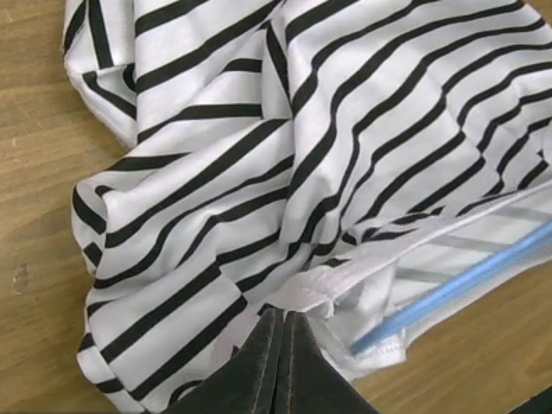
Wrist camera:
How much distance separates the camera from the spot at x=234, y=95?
22.7cm
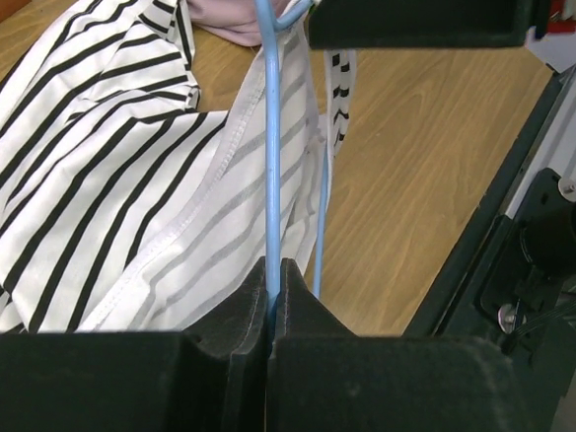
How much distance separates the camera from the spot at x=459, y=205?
38.1cm
